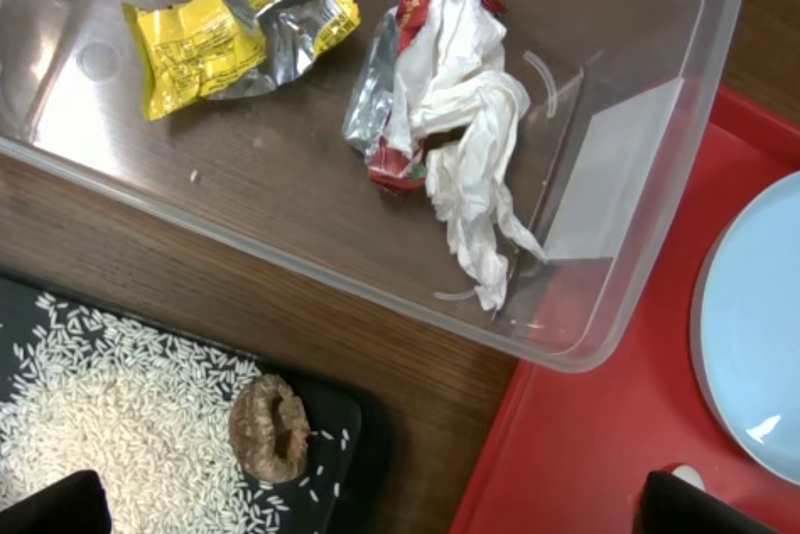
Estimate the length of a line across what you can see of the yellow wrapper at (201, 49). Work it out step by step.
Physical size ≈ 5.6 cm
Opposite edges: (143, 61), (263, 38)
Size in the image = √((263 - 143)² + (61 - 38)²) = 122 px
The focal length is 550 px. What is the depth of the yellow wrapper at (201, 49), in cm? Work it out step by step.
Distance from the camera = focal length · physical size / size in the image = 550 · 5.6 / 122 = 25.2 cm
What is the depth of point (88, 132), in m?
0.269
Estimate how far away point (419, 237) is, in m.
0.294
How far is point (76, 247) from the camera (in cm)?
26.7
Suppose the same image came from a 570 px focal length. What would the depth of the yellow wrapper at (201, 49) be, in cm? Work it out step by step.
Distance from the camera = focal length · physical size / size in the image = 570 · 5.6 / 122 = 26.2 cm
